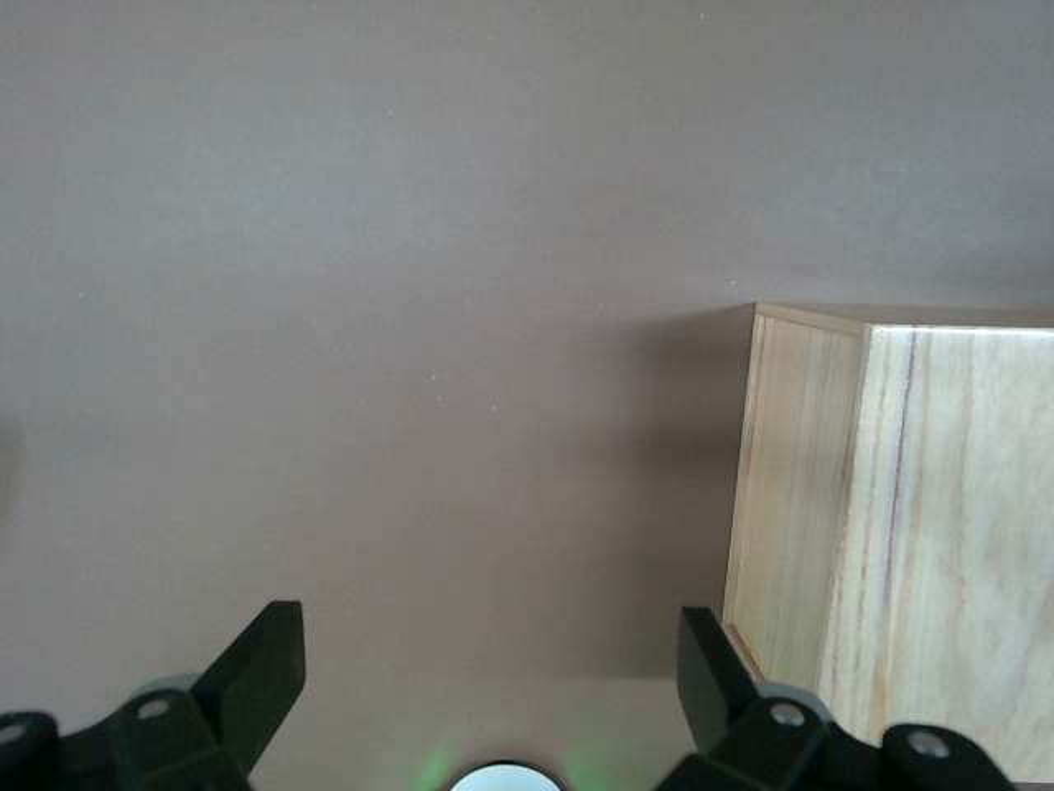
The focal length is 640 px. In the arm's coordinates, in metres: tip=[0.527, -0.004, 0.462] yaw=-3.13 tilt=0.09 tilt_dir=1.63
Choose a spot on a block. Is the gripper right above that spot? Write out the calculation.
Block: at (891, 592)
Spot straight below the gripper: (519, 383)
Offset right in the image ≈ 0.262 m
Offset up in the image ≈ -0.124 m
Image right, in the arm's axes = (cos(yaw), sin(yaw)) = (cos(-3.13), sin(-3.13)) = (-1.000, -0.012)
Image up, in the arm's axes = (-sin(yaw), cos(yaw)) = (0.012, -1.000)
Move = offset right · image right + offset up · image up = 0.262 · (-1.000, -0.012) + (-0.124) · (0.012, -1.000) = (-0.263, 0.121) m
New position = tip + move = (0.527, -0.004) + (-0.263, 0.121) = (0.264, 0.117) m
Distance to move = √((-0.263)² + 0.121²) = 0.289 m
Lined up (within 0.02 m)? 0.289 ≥ 0.02, so no
